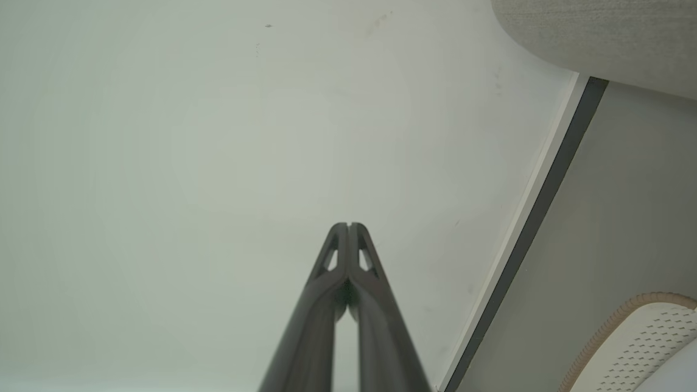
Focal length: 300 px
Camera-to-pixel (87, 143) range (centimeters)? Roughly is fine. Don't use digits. fifty-two centimetres
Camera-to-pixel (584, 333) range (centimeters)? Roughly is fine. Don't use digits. fifty-two centimetres
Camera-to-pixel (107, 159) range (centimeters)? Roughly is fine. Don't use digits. fifty-four centimetres
